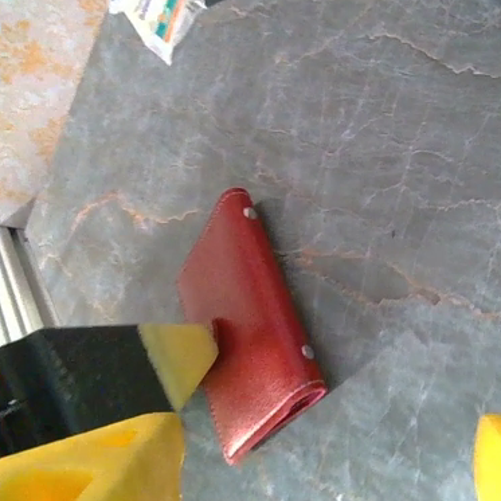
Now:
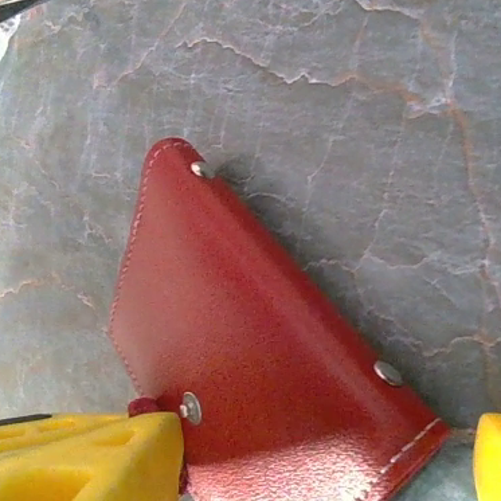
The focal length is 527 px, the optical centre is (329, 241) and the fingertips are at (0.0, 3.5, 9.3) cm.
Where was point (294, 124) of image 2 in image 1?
[458, 102]
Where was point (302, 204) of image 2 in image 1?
[459, 160]
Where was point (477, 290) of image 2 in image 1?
out of view
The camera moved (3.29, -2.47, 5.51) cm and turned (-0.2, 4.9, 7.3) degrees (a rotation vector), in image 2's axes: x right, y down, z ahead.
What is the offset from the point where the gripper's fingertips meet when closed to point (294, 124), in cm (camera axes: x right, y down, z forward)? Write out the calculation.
Same point in image 1: (458, 102)
Lens distortion: small
With the camera's turn undone = (458, 102) rotated by (0.2, -4.9, -7.3) degrees = (393, 90)
Disparity in x = 393 - 294 = 99 px
Pixels from centre = 393 - 329 = 64 px
Depth = (focal length × move right - pixels from centre × move ahead) / disparity = (527 × 3.29 - 64 × 5.51) / 99 = (1733.83 - 352.64) / 99 = 1381.19 / 99 = 14.0 cm
Right of the camera = (x - centre x) × depth / focal length = (294 - 329) × 14.0 / 527 = -0.9 cm
Down from the camera = (y - centre y) × depth / focal length = (124 - 241) × 14.0 / 527 = -3.1 cm
Offset = (right, down, depth) - fingertips = (-0.9, -3.1, 14.0) - (0.0, 3.5, 9.3) = (-0.9, -6.6, 4.7) cm
Would closing now pinch that exact spot? no
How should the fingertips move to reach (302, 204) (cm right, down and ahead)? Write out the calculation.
Same point in image 1: (459, 160)
Lens distortion: small
With the camera's turn undone = (459, 160) rotated by (0.2, -4.9, -7.3) degrees = (401, 147)
Disparity in x = 401 - 302 = 99 px
Pixels from centre = 401 - 329 = 72 px
Depth = (focal length × move right - pixels from centre × move ahead) / disparity = (527 × 3.29 - 72 × 5.51) / 99 = (1733.83 - 396.72) / 99 = 1337.11 / 99 = 13.5 cm
Right of the camera = (x - centre x) × depth / focal length = (302 - 329) × 13.5 / 527 = -0.7 cm
Down from the camera = (y - centre y) × depth / focal length = (204 - 241) × 13.5 / 527 = -0.9 cm
Offset = (right, down, depth) - fingertips = (-0.7, -0.9, 13.5) - (0.0, 3.5, 9.3) = (-0.7, -4.4, 4.2) cm
Would closing now pinch that exact spot? no
